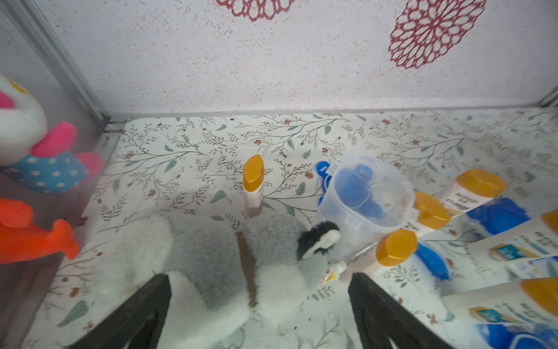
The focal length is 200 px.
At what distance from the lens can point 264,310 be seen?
18.2 centimetres

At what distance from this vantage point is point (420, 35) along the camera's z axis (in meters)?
0.389

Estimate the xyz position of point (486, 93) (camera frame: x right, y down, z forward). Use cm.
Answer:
(57.9, -19.3, 51.1)

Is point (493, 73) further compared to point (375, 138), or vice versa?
point (493, 73)

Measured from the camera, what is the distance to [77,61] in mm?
368

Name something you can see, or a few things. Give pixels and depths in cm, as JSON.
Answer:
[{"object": "grey plush toy", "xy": [205, 247], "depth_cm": 18.0}]

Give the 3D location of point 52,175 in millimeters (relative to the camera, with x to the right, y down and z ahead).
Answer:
(-285, 3, 261)

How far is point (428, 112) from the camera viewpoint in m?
0.466

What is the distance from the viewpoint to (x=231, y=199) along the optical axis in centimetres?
33.4

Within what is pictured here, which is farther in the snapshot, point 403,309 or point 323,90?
point 323,90

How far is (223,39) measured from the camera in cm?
36.4

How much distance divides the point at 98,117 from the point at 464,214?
748 millimetres

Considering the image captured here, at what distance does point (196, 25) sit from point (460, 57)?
558 mm

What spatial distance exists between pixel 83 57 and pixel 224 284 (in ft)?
1.523

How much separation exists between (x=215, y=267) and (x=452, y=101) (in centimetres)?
68.4

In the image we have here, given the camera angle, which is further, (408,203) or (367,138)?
(367,138)

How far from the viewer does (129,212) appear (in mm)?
319

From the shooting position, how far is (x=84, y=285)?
26.0cm
